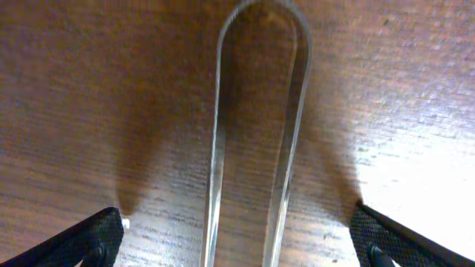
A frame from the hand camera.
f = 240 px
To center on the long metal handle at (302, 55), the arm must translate right.
